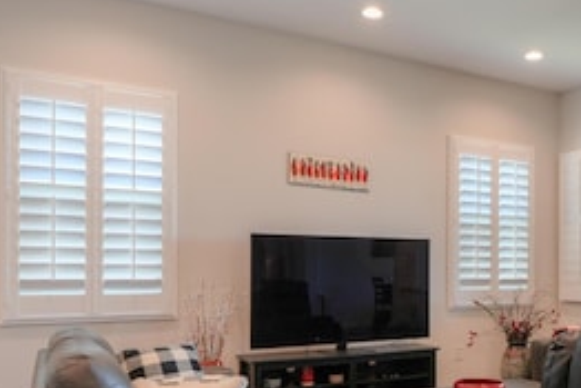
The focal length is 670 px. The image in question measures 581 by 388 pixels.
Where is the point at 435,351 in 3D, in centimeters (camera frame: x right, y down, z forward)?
(113, 123, 508)

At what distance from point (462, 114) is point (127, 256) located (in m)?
3.00

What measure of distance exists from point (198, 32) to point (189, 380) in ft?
9.87

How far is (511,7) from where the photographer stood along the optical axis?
4521 mm

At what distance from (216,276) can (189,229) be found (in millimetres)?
369

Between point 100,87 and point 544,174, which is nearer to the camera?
point 100,87

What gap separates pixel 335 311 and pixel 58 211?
6.24 ft

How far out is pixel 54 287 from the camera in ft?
14.9

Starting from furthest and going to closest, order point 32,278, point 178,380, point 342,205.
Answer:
point 342,205 → point 32,278 → point 178,380

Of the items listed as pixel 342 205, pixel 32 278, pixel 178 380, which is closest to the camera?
pixel 178 380

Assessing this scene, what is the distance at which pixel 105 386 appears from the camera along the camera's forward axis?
2.53m

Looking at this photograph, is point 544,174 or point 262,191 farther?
point 544,174

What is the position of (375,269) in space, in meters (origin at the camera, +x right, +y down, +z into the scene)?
(0.66, 0.58, 5.15)

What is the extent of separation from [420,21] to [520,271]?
8.12ft

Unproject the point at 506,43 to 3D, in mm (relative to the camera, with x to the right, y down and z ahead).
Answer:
(1682, -1173, 5154)

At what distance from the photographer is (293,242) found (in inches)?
194

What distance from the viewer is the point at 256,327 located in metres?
4.79

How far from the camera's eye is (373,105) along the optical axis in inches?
219

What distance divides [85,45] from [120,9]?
13.5 inches

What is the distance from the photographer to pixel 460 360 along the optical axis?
5589 millimetres

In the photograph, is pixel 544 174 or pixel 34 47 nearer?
pixel 34 47

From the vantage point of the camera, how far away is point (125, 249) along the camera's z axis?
4.71 m

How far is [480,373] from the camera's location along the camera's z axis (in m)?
5.67
